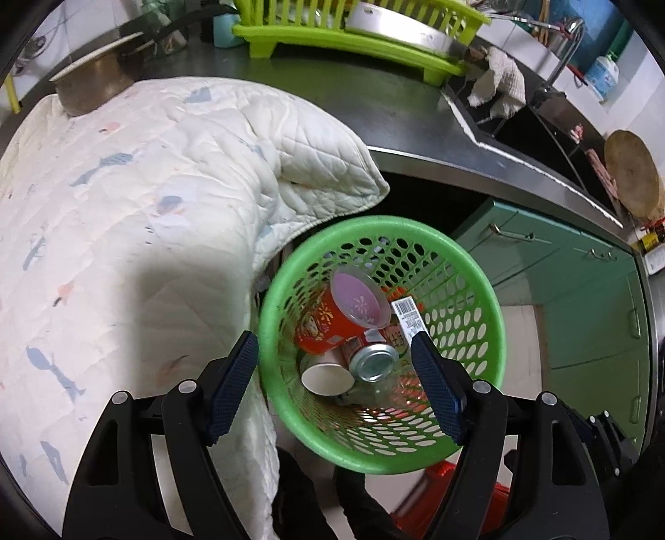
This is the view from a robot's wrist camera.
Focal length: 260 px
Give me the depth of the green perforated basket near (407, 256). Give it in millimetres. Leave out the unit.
322
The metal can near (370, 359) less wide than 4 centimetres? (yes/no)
No.
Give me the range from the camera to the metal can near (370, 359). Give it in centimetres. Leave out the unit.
29.5
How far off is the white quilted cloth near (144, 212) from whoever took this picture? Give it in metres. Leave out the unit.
0.158
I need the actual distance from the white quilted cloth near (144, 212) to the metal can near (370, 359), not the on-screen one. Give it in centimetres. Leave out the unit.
28.2
